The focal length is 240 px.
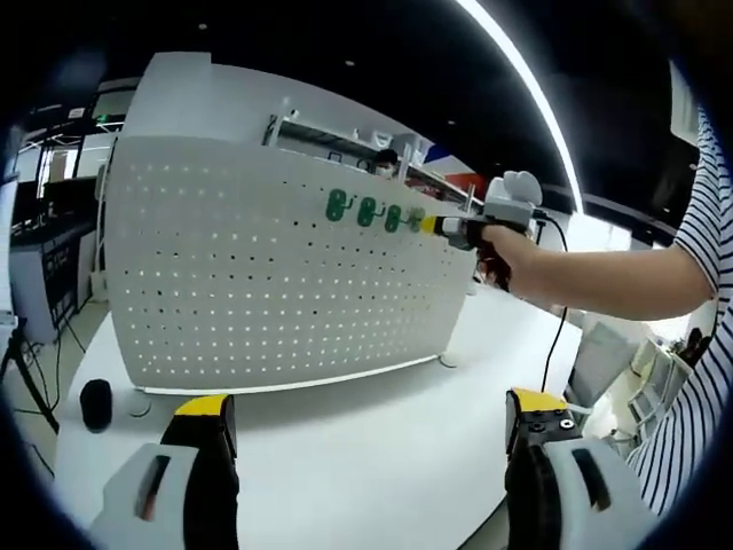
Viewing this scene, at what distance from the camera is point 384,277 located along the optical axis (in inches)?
16.34

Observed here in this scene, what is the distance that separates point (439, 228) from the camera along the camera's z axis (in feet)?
1.13

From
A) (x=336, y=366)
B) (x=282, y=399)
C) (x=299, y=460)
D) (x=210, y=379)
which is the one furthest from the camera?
(x=336, y=366)

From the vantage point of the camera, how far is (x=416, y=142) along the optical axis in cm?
269.6

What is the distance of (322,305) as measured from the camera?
1.206ft

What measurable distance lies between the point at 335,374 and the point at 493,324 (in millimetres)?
823

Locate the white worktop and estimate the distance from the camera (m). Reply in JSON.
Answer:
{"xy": [367, 458], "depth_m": 0.283}

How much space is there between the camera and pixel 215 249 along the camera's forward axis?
25.4cm

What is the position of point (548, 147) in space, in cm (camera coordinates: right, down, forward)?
(265.3, -199.9, 242.7)

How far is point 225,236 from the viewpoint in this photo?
256 mm

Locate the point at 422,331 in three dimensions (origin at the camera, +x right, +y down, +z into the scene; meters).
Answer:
(0.121, 0.112, 0.535)

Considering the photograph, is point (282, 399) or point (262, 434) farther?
point (282, 399)

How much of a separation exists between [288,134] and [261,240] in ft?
8.46

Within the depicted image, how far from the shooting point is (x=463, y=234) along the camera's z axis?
308 millimetres

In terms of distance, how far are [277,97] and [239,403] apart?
2.99 metres

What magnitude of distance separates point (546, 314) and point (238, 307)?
6.281 ft

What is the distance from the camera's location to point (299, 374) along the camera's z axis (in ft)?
1.28

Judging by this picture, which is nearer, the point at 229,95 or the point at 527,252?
the point at 527,252

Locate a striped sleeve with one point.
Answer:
(707, 218)
